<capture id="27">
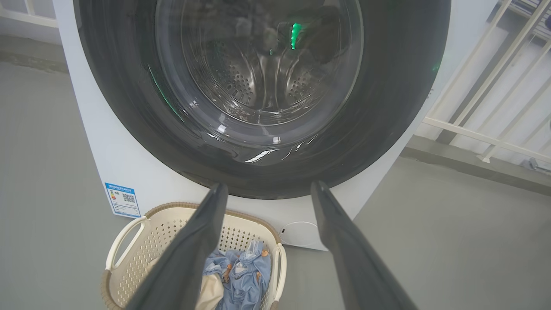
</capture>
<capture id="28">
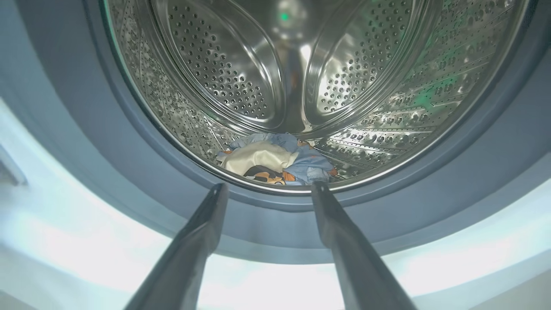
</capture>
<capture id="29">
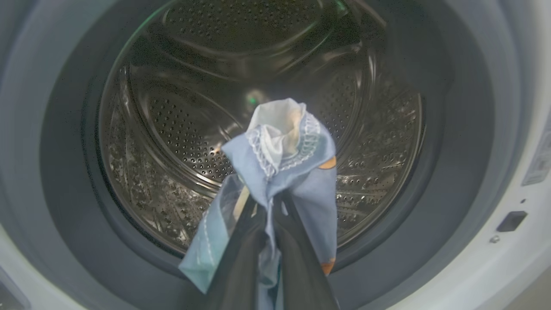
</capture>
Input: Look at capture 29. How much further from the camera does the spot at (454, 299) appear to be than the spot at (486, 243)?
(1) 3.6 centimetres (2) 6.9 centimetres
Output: (1)
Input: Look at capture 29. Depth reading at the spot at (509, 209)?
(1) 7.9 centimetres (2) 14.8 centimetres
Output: (2)
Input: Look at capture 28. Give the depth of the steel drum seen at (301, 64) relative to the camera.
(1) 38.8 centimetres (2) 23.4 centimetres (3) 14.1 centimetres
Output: (1)
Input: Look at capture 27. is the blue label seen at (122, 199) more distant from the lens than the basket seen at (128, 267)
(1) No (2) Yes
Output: (2)
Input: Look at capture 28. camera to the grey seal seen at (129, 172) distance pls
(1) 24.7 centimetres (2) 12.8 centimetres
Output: (2)
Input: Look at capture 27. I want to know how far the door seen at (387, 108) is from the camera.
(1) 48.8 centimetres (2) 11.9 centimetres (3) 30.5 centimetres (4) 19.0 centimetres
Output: (3)
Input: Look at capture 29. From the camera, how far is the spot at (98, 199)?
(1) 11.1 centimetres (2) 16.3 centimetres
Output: (2)
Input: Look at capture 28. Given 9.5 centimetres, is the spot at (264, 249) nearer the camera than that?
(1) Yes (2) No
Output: (2)
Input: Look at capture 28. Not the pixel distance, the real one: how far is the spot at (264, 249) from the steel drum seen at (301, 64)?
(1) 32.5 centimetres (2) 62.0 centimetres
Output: (1)
